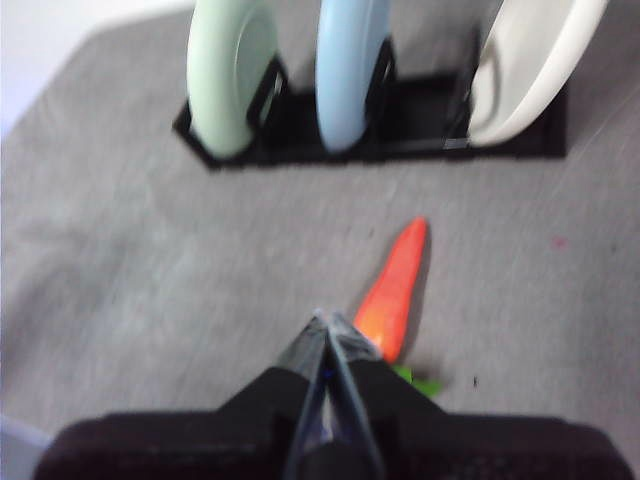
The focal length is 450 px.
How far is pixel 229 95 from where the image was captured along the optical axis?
1.382 ft

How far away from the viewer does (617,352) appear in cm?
30.7

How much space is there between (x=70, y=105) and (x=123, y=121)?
17.5cm

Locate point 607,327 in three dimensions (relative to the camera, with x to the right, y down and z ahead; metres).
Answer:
(0.196, 0.062, 0.318)

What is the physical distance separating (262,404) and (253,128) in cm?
43.7

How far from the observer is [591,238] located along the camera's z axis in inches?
13.93

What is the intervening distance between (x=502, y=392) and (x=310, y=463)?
26.4 centimetres

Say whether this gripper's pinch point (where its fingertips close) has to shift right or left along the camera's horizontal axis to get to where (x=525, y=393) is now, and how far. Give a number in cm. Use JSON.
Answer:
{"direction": "right", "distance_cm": 13.7}

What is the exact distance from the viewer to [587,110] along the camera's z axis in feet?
1.364

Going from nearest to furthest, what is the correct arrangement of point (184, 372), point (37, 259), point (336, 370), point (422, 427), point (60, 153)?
point (422, 427) < point (336, 370) < point (184, 372) < point (37, 259) < point (60, 153)

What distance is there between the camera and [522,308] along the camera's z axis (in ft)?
1.130

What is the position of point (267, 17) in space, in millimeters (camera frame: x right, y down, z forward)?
(-61, -225, 460)

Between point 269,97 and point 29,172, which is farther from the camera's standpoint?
point 29,172

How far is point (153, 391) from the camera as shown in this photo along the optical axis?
421mm

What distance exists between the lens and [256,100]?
0.476m

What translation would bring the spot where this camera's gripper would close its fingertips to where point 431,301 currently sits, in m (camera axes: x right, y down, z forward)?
(0.086, 0.026, 0.240)

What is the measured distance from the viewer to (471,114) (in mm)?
426

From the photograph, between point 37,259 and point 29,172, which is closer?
point 37,259

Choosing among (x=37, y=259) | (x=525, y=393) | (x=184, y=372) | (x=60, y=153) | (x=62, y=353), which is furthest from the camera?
(x=60, y=153)

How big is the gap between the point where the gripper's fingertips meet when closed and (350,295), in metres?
0.271

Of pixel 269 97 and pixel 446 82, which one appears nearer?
pixel 446 82

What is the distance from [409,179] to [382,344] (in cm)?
18.4

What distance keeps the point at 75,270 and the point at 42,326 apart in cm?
7.4

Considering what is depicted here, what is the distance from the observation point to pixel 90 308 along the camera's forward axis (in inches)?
20.12

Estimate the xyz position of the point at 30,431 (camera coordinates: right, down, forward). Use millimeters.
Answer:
(-296, 193, 449)

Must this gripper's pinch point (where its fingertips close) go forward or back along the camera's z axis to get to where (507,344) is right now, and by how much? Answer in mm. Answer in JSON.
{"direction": "forward", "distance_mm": 201}

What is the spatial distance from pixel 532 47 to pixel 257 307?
32.3cm
